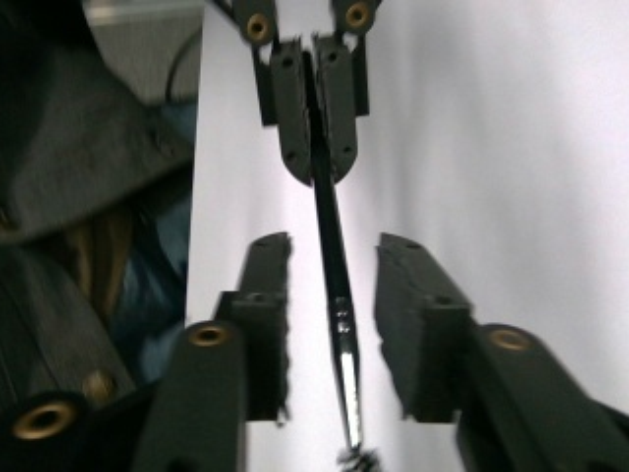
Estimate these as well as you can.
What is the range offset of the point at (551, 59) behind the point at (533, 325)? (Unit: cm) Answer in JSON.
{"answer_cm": 4.3}
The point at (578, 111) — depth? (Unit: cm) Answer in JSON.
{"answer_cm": 22.1}
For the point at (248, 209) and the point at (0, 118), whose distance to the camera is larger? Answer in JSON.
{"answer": "point at (0, 118)"}
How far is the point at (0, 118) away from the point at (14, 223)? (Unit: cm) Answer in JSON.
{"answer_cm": 7.6}
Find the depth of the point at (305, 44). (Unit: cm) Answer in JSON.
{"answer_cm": 24.4}
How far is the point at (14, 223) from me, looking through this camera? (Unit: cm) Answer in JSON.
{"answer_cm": 23.7}
